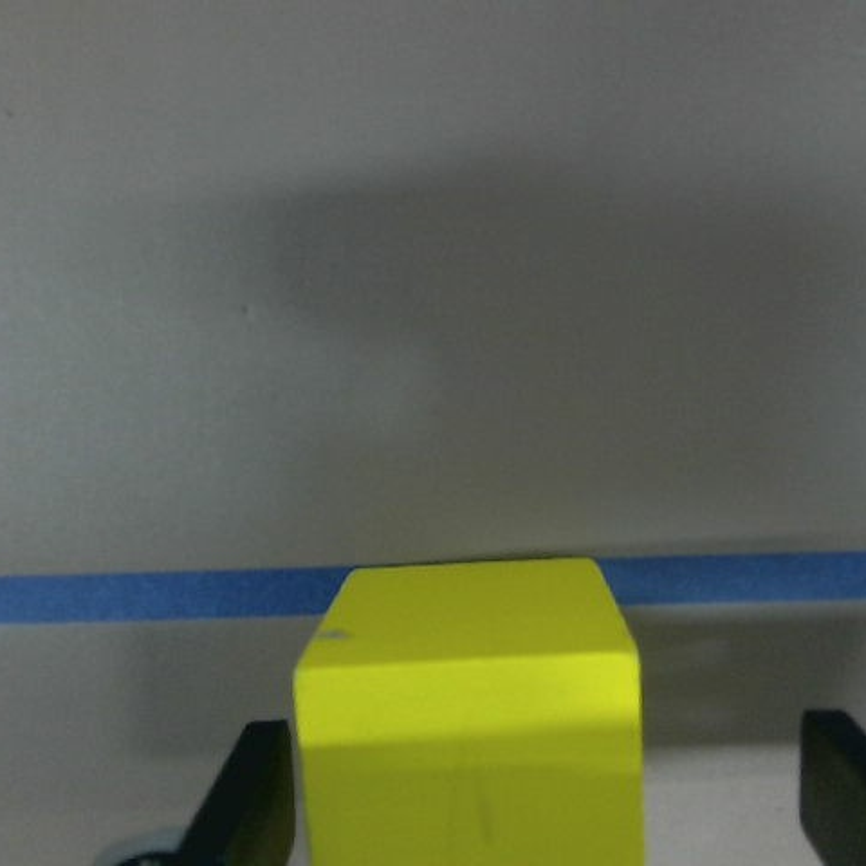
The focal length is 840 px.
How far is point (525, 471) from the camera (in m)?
0.167
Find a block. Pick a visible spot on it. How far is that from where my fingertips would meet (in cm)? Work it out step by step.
Where the fingertips would meet: at (540, 736), depth ≈ 16.0 cm
Block: at (468, 693), depth ≈ 11.9 cm
Ahead = object depth − fingertip depth = 11.9 − 16.0 = -4.1 cm
Right of the fingertips ≈ -1.4 cm
Down from the fingertips ≈ -2.1 cm
Total distance = √(ahead² + right² + down²) = √((-4.1)² + (-1.4)² + (-2.1)²) = 4.8 cm
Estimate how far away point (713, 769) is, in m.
0.174
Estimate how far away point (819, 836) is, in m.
0.138
